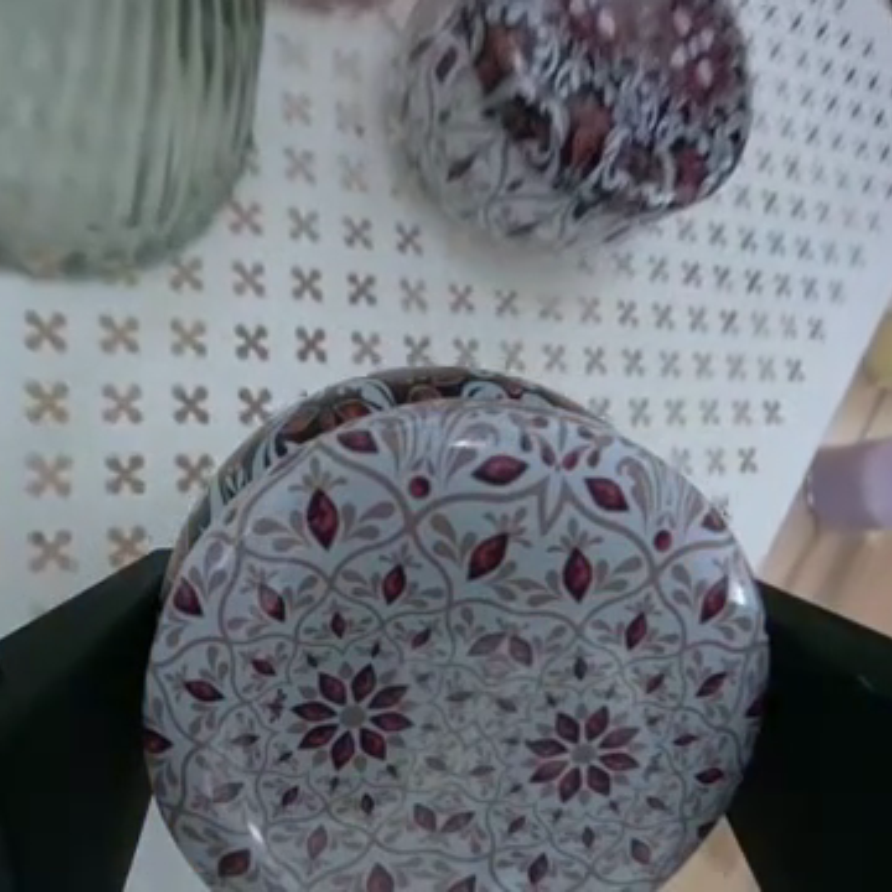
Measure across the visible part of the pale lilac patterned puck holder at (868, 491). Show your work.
True span ≈ 4.5 cm
Opposite edges: (867, 443), (871, 530)
Apparent span = sqrt((871 - 867)^2 + (530 - 443)^2) = 87 px
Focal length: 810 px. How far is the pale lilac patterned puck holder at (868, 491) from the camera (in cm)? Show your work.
Distance = focal length * true span / apparent span = 810 * 4.5 / 87 = 41.9 cm
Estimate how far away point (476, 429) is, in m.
0.07
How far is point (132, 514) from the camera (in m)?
0.12
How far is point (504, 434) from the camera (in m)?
0.07
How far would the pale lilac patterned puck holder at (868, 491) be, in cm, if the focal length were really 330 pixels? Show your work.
Distance = focal length * true span / apparent span = 330 * 4.5 / 87 = 17.1 cm
